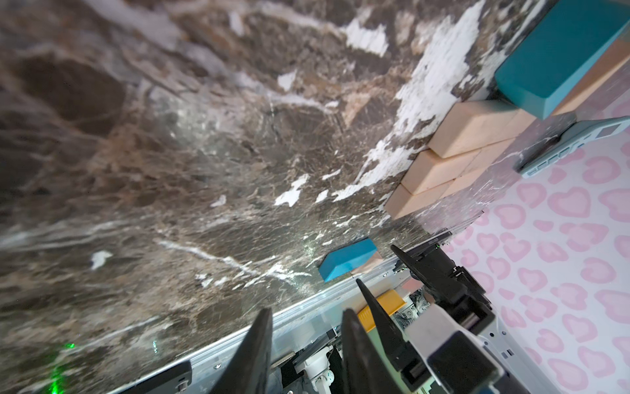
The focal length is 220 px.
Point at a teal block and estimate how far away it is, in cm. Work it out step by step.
Pixel: (348, 257)
Opposite edges: (319, 271), (375, 245)
Span in pixels = √((375 − 319)² + (271 − 245)²) = 62 px
Actual span ≈ 6.4 cm
Depth = focal length × actual span / span in pixels = 220 × 6.4 / 62 = 22.7 cm
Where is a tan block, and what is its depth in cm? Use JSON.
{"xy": [431, 170], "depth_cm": 15.3}
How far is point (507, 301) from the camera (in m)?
0.675
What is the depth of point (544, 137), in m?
0.330
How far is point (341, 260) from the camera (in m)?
0.209
